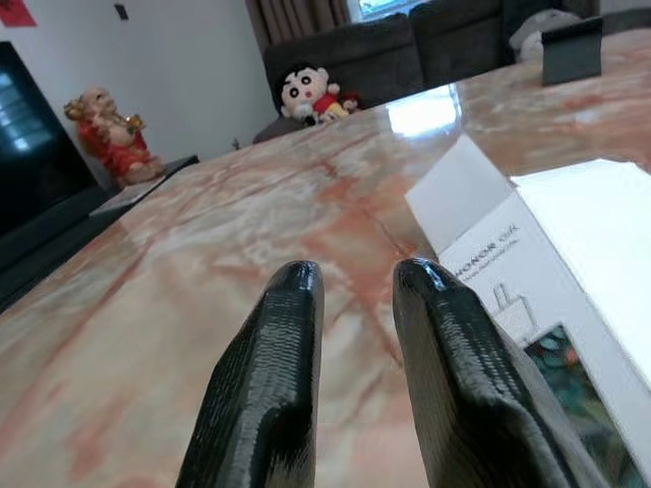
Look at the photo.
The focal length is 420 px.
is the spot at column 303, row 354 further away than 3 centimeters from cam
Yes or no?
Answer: yes
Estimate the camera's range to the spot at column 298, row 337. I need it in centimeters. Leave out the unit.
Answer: 6.6
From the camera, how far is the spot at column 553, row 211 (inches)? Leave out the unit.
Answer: 7.8
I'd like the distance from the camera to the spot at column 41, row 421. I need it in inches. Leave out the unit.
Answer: 9.8
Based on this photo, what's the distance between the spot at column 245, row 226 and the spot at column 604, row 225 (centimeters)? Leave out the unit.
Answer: 33.2
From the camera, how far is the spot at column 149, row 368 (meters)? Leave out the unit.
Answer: 0.261
